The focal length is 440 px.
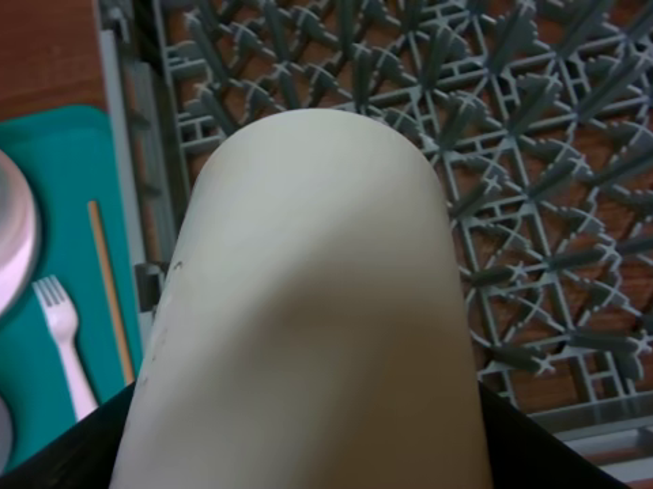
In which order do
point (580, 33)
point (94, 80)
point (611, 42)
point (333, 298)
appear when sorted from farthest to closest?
point (94, 80) → point (611, 42) → point (580, 33) → point (333, 298)

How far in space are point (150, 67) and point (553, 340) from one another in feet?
1.174

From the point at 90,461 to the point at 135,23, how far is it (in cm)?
35.1

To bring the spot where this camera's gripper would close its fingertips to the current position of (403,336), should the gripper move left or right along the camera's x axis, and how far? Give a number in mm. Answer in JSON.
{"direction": "right", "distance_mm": 17}

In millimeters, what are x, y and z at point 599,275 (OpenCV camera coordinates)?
(193, 22, 320)

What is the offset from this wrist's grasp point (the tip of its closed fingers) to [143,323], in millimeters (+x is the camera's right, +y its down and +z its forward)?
(-102, 12, 158)

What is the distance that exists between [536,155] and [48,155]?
0.408 metres

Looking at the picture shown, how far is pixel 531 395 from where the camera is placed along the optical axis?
1.046ft

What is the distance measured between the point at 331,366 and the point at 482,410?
0.106 feet

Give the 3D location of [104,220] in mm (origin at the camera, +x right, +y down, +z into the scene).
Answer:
(-190, -20, 366)

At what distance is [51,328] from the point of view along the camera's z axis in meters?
0.349

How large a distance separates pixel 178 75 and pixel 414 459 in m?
0.375

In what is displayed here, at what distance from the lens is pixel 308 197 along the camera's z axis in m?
0.081

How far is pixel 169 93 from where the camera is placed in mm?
355

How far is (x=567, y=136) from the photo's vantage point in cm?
33.3

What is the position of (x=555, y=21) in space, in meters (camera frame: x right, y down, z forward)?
(0.181, -0.177, 0.353)

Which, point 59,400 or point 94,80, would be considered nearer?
point 59,400

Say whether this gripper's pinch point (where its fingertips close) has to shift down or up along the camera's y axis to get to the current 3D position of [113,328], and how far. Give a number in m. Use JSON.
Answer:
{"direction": "down", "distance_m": 0.034}

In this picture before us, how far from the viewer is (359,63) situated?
1.122ft

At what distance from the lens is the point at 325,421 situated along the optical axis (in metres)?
0.062

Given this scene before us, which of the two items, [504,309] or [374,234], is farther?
[504,309]

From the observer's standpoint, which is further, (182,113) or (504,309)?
(182,113)

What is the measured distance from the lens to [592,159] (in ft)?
1.105

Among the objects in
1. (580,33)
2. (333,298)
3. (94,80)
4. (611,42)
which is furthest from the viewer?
(94,80)

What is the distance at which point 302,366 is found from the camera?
0.065m

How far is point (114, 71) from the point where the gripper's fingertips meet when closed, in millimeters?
269

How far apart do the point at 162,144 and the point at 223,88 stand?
82 millimetres
